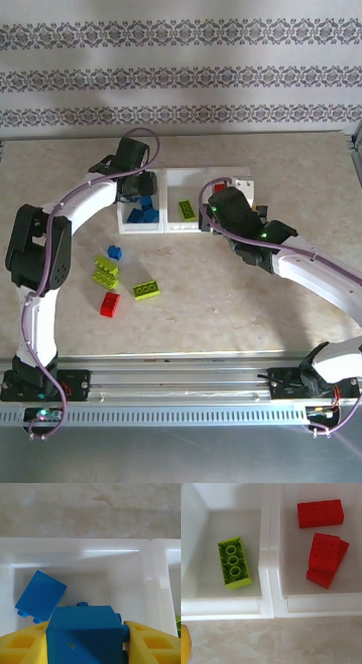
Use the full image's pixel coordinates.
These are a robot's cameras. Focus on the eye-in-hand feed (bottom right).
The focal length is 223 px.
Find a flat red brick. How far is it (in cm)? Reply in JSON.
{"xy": [320, 513], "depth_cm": 31.2}
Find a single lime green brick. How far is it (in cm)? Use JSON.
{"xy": [234, 562], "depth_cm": 29.5}
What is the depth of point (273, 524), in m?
0.24
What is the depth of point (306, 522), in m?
0.31
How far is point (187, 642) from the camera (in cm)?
9.3
